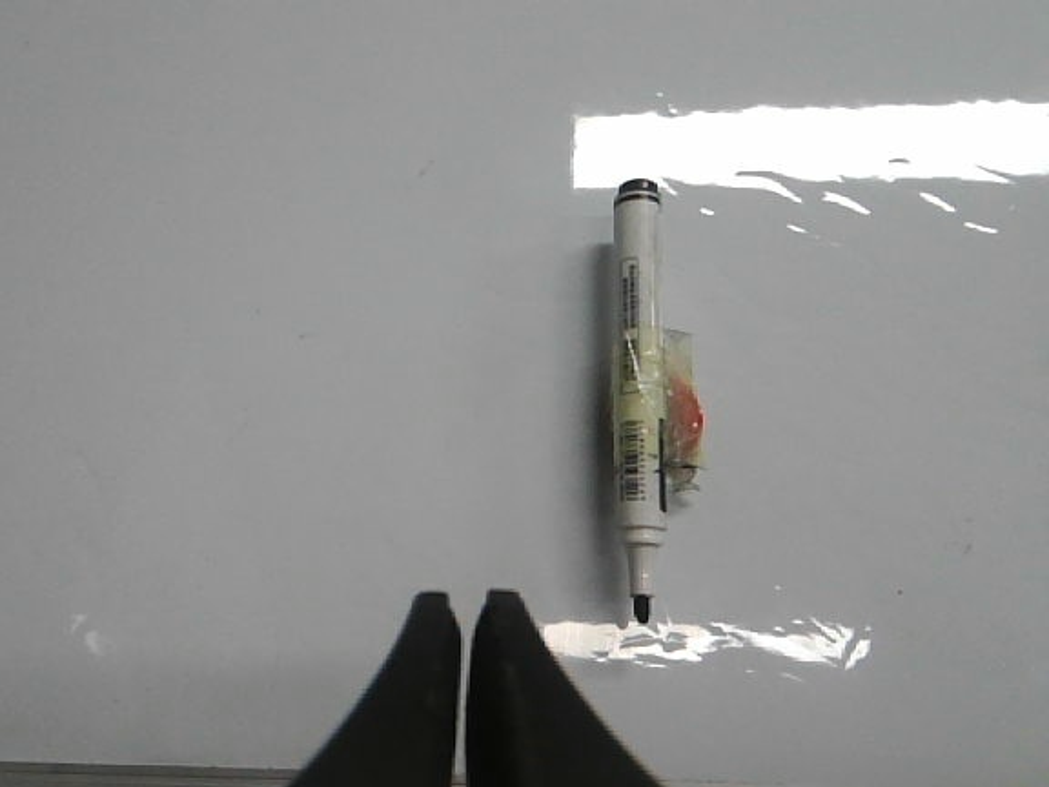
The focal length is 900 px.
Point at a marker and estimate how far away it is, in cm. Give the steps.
Location: (638, 356)
Edges: (639, 179), (639, 620)
Size in the image = 620 - 179 = 441 px
True size ≈ 13.9 cm
Distance from the camera = focal length · true size / size in the image = 900 · 13.9 / 441 = 28.4 cm
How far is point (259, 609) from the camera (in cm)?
27.4
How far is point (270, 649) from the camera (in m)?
0.27
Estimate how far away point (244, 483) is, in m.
0.28
